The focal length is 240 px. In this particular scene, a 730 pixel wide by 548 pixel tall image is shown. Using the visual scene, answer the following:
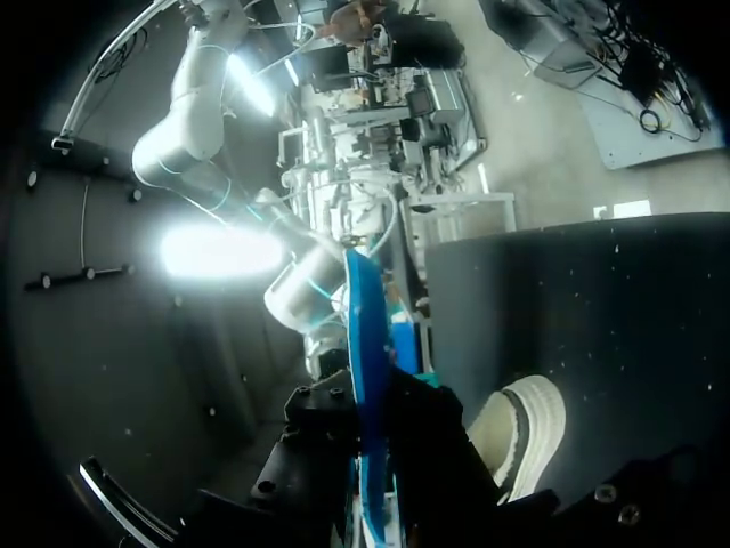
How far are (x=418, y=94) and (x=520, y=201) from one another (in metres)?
1.070

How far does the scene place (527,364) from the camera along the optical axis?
194 millimetres

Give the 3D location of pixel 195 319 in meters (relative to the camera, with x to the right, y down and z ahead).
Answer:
(-2.225, 0.473, 2.421)

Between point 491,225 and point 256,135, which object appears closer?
point 491,225

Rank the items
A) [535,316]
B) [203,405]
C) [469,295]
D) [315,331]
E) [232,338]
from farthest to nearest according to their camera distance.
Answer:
1. [232,338]
2. [203,405]
3. [315,331]
4. [469,295]
5. [535,316]

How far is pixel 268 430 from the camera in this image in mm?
3128

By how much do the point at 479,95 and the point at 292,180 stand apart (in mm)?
1376

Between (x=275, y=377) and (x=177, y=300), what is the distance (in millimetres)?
2580

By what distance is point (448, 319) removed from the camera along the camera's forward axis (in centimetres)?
49.9

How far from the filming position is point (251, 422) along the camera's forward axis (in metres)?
2.962

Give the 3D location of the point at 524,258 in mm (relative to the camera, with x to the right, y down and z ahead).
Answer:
(142, -21, 193)

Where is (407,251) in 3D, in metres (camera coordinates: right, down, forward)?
(0.184, -0.153, 1.232)

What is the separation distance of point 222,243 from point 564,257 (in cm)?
309.2

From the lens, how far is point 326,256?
394mm

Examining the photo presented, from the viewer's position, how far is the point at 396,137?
10.330 feet

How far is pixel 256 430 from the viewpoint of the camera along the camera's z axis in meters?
2.999

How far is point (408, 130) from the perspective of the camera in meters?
1.868

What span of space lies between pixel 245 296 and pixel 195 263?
65.48 inches

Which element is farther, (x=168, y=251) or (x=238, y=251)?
(x=238, y=251)

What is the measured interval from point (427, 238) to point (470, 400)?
291.6cm

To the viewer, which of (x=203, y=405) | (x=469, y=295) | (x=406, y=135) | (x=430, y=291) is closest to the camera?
(x=469, y=295)

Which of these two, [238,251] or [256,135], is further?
[256,135]

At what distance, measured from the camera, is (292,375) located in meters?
4.708
